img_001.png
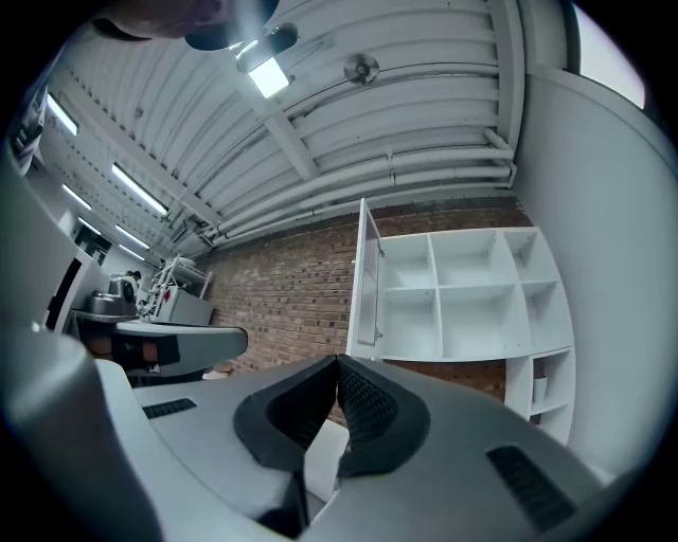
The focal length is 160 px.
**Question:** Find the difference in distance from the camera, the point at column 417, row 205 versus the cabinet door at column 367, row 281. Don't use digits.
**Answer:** seventy-one centimetres

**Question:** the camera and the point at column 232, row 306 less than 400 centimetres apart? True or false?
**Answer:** true

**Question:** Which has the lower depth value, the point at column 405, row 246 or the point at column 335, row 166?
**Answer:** the point at column 405, row 246

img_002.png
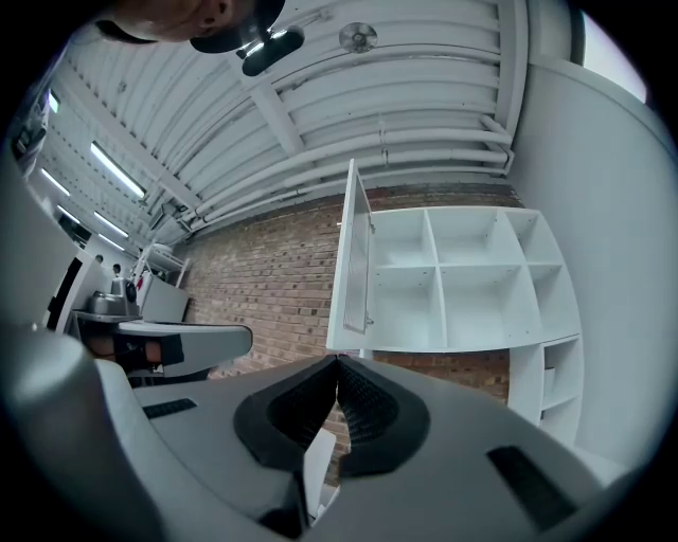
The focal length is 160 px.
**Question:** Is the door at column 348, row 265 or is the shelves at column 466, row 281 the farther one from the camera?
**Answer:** the shelves

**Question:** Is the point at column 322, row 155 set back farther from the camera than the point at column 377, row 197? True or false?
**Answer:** false

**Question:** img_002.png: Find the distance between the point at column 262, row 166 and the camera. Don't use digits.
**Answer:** one hundred fifty centimetres

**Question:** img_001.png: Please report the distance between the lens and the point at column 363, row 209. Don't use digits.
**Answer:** sixty-five centimetres

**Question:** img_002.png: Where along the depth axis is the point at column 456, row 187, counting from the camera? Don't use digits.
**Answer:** one hundred six centimetres

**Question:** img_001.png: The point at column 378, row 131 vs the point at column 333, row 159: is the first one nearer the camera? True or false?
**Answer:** true

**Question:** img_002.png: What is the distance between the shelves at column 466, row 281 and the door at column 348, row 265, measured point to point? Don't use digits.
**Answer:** sixty-three centimetres

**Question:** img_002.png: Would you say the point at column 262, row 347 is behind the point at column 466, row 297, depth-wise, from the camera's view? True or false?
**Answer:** true

